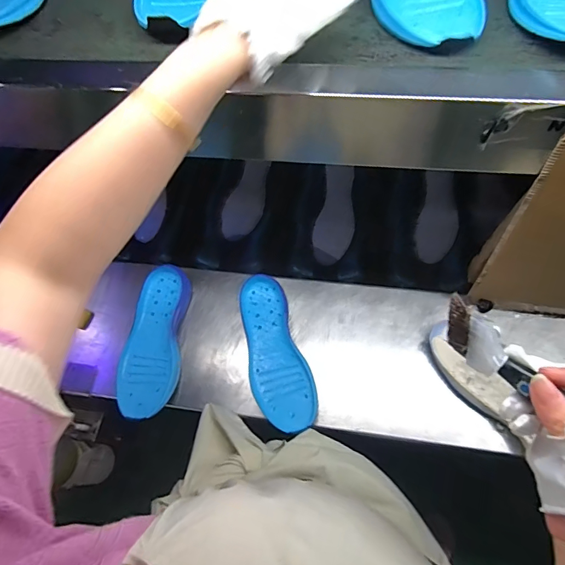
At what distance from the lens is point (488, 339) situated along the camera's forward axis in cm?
30.3

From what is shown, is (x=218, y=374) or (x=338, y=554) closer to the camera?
(x=338, y=554)

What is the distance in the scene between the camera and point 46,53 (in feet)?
1.398

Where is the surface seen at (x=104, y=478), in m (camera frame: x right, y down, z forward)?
(-0.324, 0.352, 0.810)

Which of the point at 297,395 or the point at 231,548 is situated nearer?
the point at 231,548

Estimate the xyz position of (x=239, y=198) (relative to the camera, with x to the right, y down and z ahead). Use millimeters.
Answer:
(-88, -176, 848)

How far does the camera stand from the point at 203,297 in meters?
0.762

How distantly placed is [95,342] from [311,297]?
1.262ft

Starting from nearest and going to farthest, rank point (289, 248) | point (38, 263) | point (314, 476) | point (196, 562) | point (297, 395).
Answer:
point (196, 562), point (38, 263), point (314, 476), point (297, 395), point (289, 248)

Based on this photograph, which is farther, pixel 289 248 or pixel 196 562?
pixel 289 248

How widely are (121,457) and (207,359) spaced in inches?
12.02

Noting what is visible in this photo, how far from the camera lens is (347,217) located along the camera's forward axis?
2.634 feet

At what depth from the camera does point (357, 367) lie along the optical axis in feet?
2.279

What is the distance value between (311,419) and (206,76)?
0.507 m

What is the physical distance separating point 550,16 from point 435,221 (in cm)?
45.4

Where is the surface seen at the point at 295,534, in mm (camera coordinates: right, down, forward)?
(9, 154, 274)

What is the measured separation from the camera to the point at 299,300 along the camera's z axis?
744 millimetres

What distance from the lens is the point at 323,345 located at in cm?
70.9

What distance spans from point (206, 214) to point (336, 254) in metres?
0.280

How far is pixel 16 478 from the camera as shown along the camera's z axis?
0.218 metres

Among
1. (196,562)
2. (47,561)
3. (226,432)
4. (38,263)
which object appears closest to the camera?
(47,561)

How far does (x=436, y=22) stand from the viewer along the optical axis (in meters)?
0.371

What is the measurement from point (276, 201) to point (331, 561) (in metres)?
0.666
